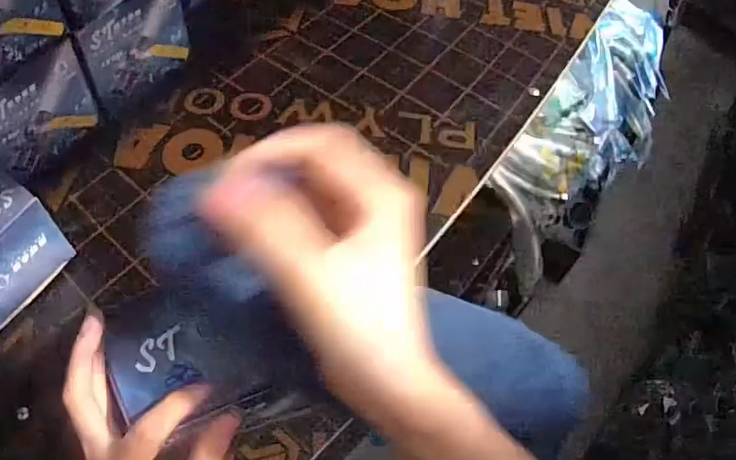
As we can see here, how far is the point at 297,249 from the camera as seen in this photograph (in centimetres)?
20.2

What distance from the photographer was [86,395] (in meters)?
0.24

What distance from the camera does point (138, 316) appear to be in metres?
0.24

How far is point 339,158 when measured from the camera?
217 mm

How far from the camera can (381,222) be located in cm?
21.8

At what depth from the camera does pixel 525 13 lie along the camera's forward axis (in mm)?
646

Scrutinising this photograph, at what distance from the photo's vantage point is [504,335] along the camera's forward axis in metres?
0.29

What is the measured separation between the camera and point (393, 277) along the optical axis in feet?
0.71
